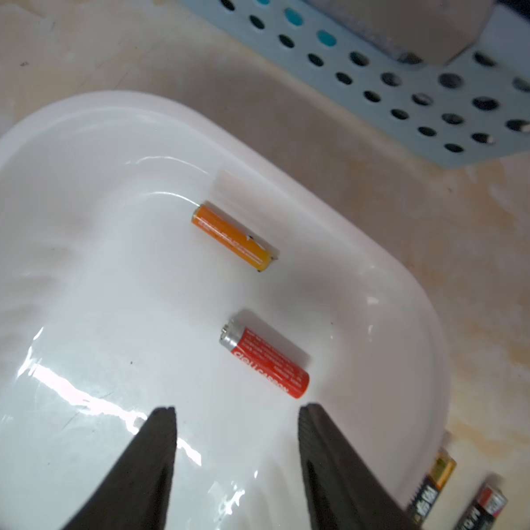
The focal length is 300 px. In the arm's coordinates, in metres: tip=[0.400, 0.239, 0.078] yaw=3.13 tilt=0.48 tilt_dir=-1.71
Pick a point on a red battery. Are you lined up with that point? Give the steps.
Red battery: at (250, 348)
Spot straight below the gripper: (228, 365)
Offset right in the image ≈ 0.011 m
Offset up in the image ≈ 0.011 m
Image right, in the arm's axes = (cos(yaw), sin(yaw)) = (cos(3.13), sin(3.13)) = (-1.000, 0.012)
Image up, in the arm's axes = (-sin(yaw), cos(yaw)) = (-0.012, -1.000)
Move = offset right × image right + offset up × image up = 0.011 × (-1.000, 0.012) + 0.011 × (-0.012, -1.000) = (-0.011, -0.011) m
Goal = tip + move = (0.400, 0.239) + (-0.011, -0.011) = (0.389, 0.228) m
Length of the move = √((-0.011)² + (-0.011)²) = 0.016 m
Lined up (within 0.02 m)? 0.016 < 0.02, so yes
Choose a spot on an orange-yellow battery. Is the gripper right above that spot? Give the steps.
Orange-yellow battery: at (209, 221)
Spot straight below the gripper: (228, 365)
Offset right in the image ≈ -0.011 m
Offset up in the image ≈ 0.069 m
Image right, in the arm's axes = (cos(yaw), sin(yaw)) = (cos(3.13), sin(3.13)) = (-1.000, 0.012)
Image up, in the arm's axes = (-sin(yaw), cos(yaw)) = (-0.012, -1.000)
Move = offset right × image right + offset up × image up = -0.011 × (-1.000, 0.012) + 0.069 × (-0.012, -1.000) = (0.010, -0.069) m
Goal = tip + move = (0.400, 0.239) + (0.010, -0.069) = (0.410, 0.170) m
Length of the move = √(0.010² + (-0.069)²) = 0.070 m
Lined up (within 0.02 m)? 0.070 ≥ 0.02, so no
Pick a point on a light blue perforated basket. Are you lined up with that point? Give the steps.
Light blue perforated basket: at (520, 94)
Spot straight below the gripper: (228, 365)
Offset right in the image ≈ 0.091 m
Offset up in the image ≈ 0.101 m
Image right, in the arm's axes = (cos(yaw), sin(yaw)) = (cos(3.13), sin(3.13)) = (-1.000, 0.012)
Image up, in the arm's axes = (-sin(yaw), cos(yaw)) = (-0.012, -1.000)
Move = offset right × image right + offset up × image up = 0.091 × (-1.000, 0.012) + 0.101 × (-0.012, -1.000) = (-0.092, -0.100) m
Goal = tip + move = (0.400, 0.239) + (-0.092, -0.100) = (0.308, 0.139) m
Length of the move = √((-0.092)² + (-0.100)²) = 0.136 m
Lined up (within 0.02 m)? 0.136 ≥ 0.02, so no
